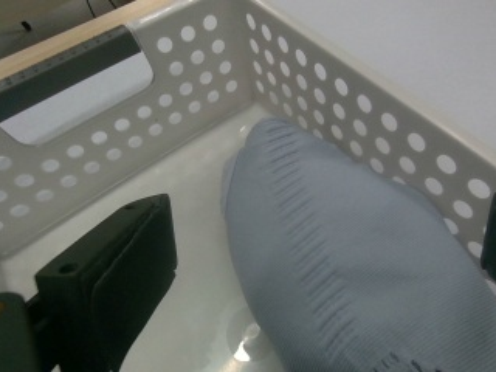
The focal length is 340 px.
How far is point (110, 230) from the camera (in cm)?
7.3
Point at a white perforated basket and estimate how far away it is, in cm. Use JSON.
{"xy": [244, 67], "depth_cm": 22.9}
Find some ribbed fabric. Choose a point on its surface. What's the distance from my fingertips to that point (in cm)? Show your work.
Where the fingertips would meet: pixel (321, 208), depth: about 11.4 cm
Ribbed fabric: pixel (371, 299), depth: about 11.7 cm
Ahead = object depth - fingertip depth = 11.7 - 11.4 = 0.3 cm
Right of the fingertips: about 1.8 cm
Down from the fingertips: about 3.2 cm
Distance = sqrt(ahead^2 + right^2 + down^2) = sqrt(0.3^2 + 1.8^2 + 3.2^2) = 3.7 cm
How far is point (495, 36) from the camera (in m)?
0.28
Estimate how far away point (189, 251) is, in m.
0.20
